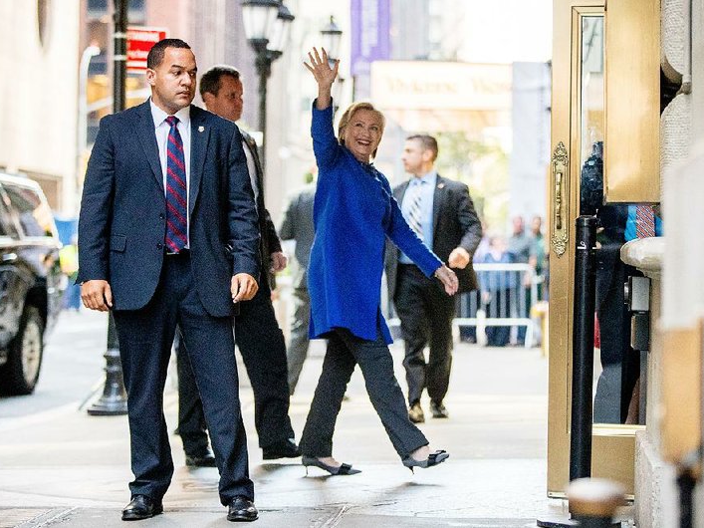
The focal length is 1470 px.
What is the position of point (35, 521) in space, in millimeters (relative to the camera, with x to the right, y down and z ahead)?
(-1352, 1099, 6290)

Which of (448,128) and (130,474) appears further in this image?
(448,128)

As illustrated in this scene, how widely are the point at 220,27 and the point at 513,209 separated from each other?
30.6 metres

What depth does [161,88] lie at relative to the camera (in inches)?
249

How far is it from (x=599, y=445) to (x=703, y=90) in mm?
2507

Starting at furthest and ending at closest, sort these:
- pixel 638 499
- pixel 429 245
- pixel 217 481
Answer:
pixel 429 245 > pixel 217 481 > pixel 638 499

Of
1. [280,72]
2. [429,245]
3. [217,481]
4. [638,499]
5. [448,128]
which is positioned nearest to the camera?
[638,499]

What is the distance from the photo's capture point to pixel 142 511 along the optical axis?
6236 millimetres

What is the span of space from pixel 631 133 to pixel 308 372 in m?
9.45

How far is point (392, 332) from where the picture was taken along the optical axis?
20356 millimetres

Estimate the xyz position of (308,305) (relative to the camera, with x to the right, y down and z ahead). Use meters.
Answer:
(-0.37, 0.35, 12.41)

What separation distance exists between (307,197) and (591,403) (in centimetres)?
660

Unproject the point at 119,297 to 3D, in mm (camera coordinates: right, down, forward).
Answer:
(-976, 140, 6194)

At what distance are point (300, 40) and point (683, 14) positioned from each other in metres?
51.4

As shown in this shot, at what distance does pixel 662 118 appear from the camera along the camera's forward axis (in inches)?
221

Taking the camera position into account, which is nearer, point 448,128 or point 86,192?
point 86,192

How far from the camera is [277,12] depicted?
51.4 feet

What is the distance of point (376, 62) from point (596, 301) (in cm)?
1420

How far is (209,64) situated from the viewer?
49.4m

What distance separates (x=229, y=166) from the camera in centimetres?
641

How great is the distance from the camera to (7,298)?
12.6 metres

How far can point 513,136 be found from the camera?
2134 centimetres

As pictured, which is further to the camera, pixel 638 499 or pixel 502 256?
pixel 502 256
